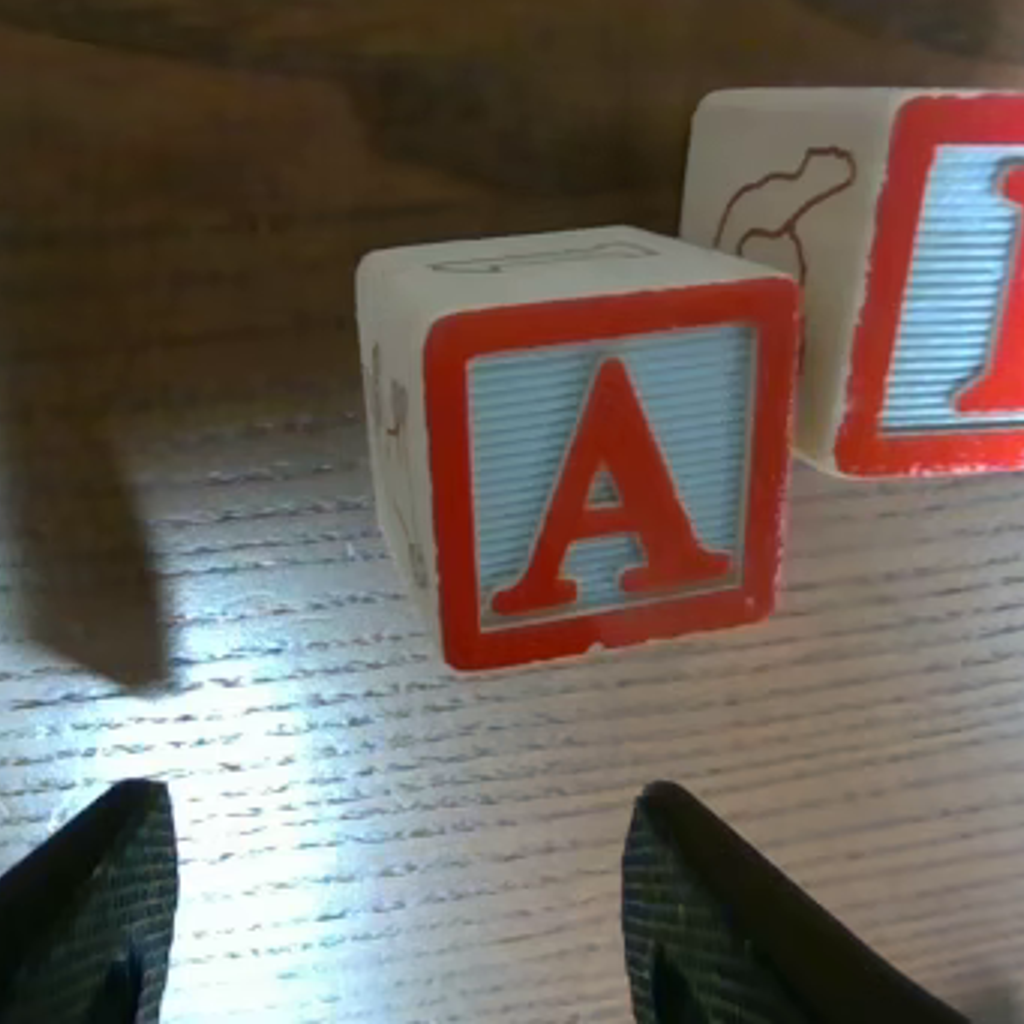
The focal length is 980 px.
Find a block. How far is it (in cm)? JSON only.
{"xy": [974, 217], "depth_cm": 7.3}
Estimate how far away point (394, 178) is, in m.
0.09
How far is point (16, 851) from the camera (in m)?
0.11
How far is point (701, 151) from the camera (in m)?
0.10
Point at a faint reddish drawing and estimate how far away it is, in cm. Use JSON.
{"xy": [821, 163], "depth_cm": 7.6}
